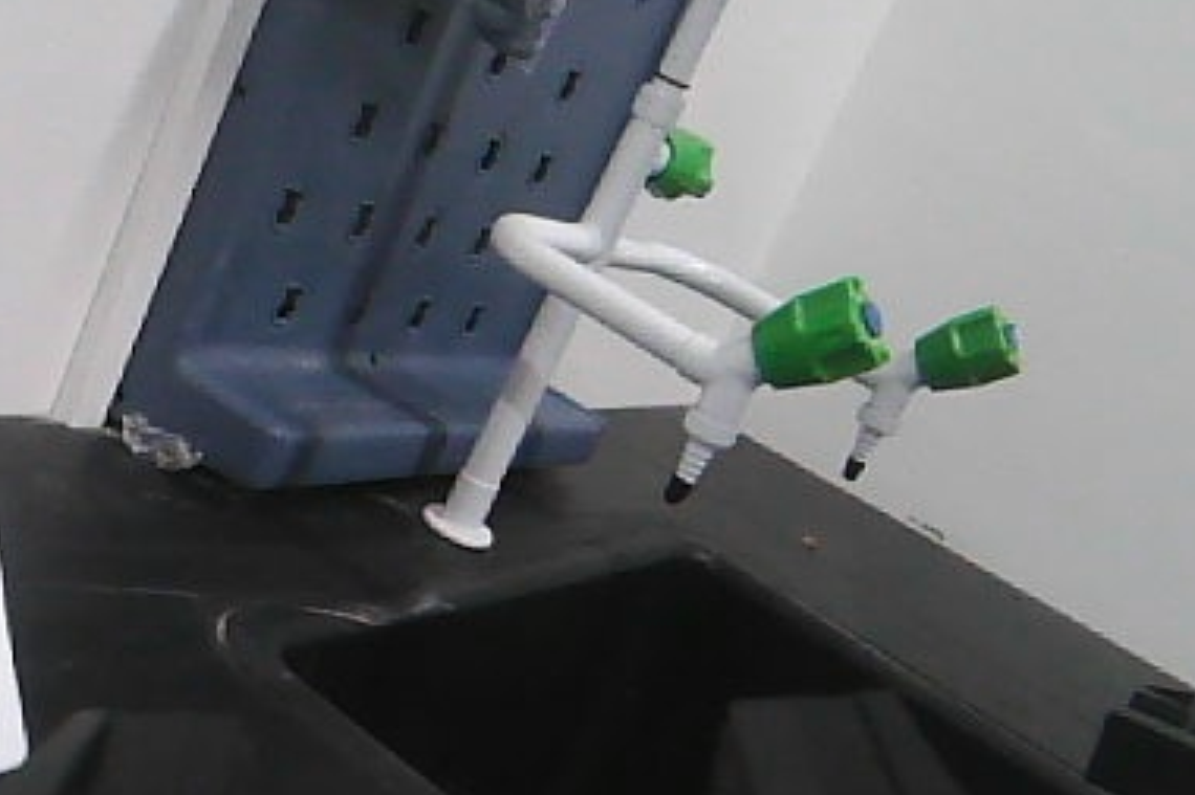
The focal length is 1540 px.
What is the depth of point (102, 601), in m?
0.640
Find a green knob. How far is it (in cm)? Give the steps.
Location: (822, 340)
Endpoints: (755, 358), (878, 317)
Apparent size = √((878 - 755)² + (358 - 317)²) = 130 px
Physical size ≈ 5.4 cm
Distance = focal length · physical size / apparent size = 1540 · 5.4 / 130 = 64.0 cm
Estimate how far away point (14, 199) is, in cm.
71.1
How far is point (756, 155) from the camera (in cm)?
137.5
